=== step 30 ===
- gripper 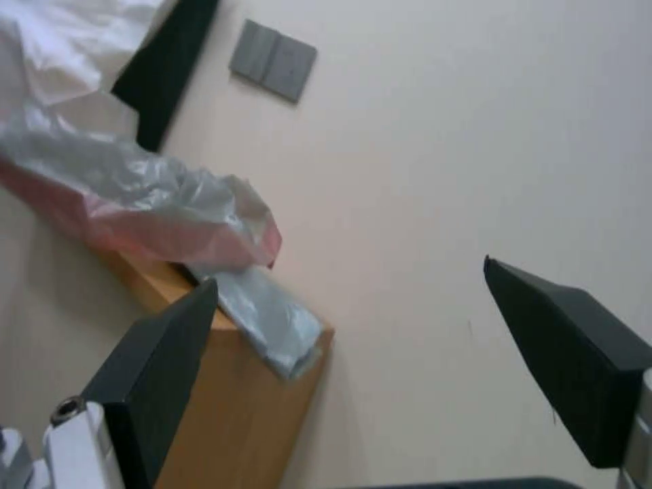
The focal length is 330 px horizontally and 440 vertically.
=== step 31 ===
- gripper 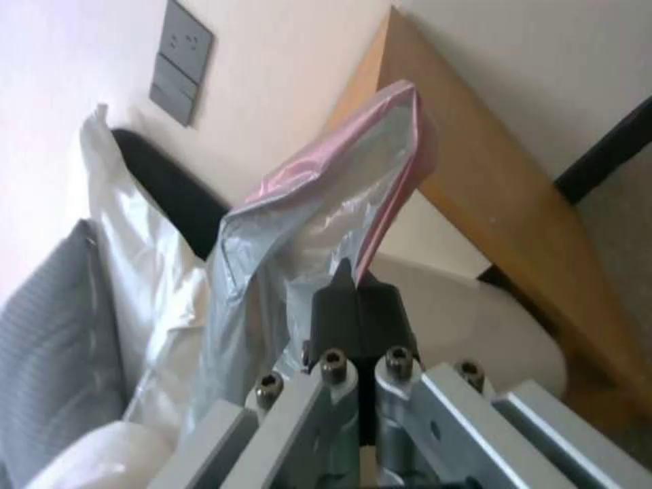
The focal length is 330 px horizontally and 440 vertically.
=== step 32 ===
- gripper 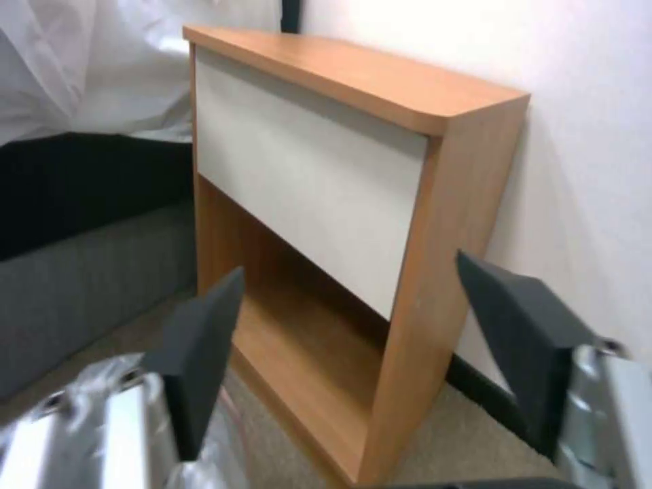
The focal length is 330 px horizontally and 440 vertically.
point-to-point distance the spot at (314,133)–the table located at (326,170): 32 millimeters
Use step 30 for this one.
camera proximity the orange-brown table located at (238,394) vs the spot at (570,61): The orange-brown table located at (238,394)
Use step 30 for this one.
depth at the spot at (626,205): 444 millimeters
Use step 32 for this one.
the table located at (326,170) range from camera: 351 millimeters
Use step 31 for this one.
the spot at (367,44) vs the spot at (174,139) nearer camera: The spot at (367,44)
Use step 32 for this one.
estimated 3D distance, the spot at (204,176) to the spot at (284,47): 200 millimeters
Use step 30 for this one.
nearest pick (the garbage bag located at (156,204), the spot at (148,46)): The garbage bag located at (156,204)
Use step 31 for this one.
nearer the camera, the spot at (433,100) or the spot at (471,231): The spot at (471,231)
